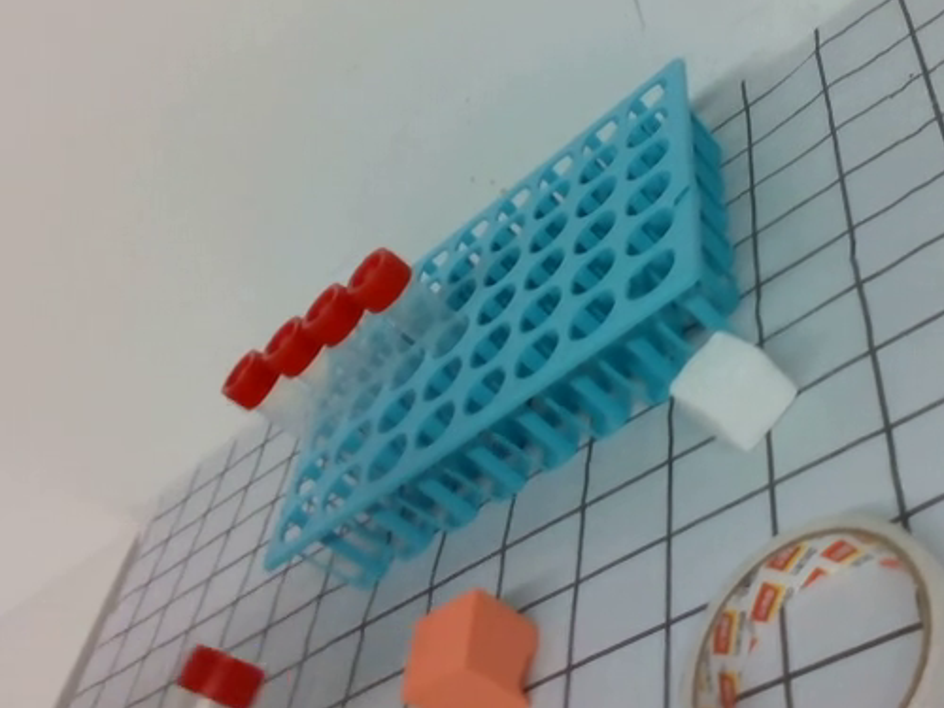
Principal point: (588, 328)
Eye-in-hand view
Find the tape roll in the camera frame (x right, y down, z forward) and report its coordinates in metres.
[0.063, 0.069, 0.344]

